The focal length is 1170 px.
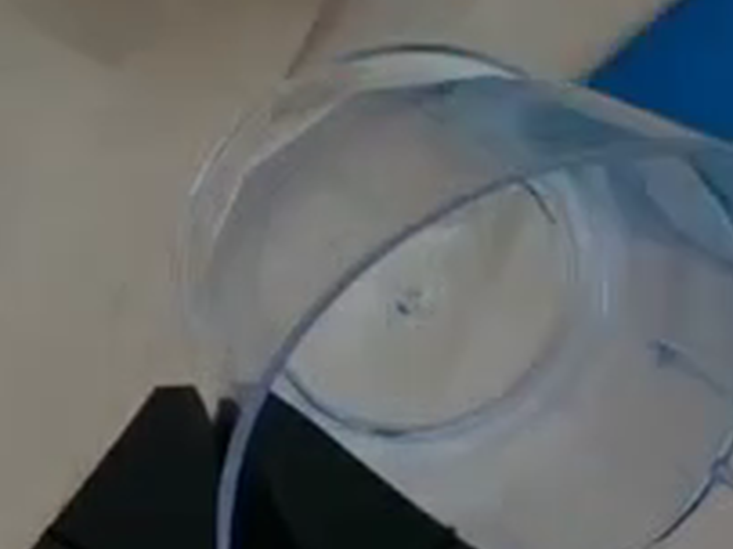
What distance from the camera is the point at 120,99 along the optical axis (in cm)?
33.4

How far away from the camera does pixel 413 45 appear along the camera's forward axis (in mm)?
388

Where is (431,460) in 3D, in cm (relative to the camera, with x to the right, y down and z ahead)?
(0.9, 2.8, 18.2)

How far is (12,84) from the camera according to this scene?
0.316 m

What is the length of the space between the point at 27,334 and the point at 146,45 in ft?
0.303

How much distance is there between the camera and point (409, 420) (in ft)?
0.599

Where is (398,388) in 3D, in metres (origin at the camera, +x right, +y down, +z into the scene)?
(0.004, 0.017, 0.183)

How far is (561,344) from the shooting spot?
0.191 metres

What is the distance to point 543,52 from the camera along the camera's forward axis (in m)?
0.417

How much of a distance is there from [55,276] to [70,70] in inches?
2.35

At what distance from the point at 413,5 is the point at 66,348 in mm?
161

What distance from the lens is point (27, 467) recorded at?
12.34 inches

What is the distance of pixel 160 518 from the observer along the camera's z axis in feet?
0.254

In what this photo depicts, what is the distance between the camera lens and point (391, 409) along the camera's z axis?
18.2 cm

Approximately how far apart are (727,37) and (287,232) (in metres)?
0.319

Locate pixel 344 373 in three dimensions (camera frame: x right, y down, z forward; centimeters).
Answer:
(-0.4, 1.5, 18.1)

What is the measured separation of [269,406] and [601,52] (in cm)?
35.3
